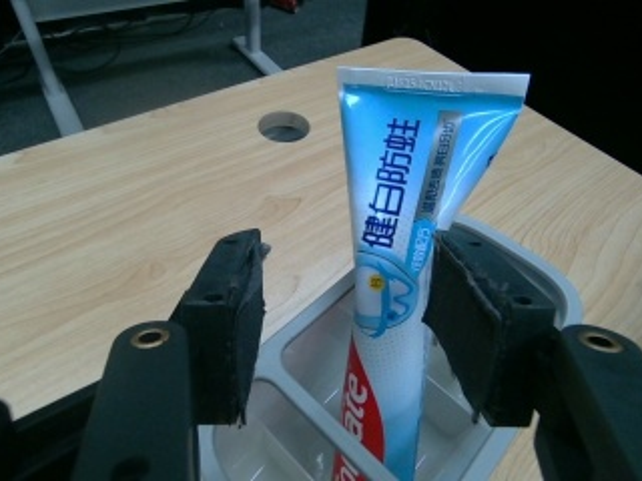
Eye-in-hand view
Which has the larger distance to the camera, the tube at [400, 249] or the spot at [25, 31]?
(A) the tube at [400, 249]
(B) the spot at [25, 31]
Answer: B
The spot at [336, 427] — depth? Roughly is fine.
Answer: 5 inches
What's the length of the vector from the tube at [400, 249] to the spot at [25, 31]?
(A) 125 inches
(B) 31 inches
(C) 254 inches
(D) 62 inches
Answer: D
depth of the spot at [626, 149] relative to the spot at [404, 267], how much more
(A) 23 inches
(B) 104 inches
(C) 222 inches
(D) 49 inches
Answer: A
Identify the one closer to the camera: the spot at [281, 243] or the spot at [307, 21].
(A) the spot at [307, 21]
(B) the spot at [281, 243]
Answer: B
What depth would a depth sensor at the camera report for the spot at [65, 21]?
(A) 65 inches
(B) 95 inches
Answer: A
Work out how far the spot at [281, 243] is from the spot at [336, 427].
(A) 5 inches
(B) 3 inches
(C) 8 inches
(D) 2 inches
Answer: C
